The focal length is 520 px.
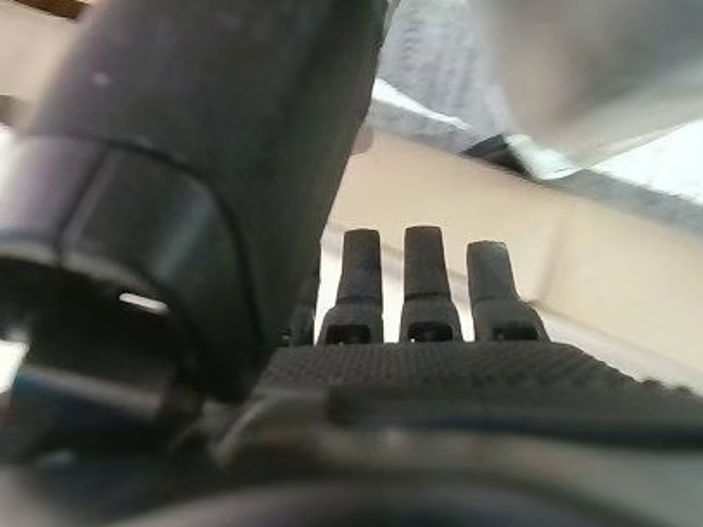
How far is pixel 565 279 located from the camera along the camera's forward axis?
331 millimetres

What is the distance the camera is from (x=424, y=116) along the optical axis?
58.1 cm

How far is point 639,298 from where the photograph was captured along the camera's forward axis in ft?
1.056

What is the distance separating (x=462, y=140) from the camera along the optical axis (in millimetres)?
575

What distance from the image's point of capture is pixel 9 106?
456 millimetres

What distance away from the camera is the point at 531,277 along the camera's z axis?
1.100ft

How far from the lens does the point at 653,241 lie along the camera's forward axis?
1.056ft

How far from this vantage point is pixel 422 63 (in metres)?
0.573
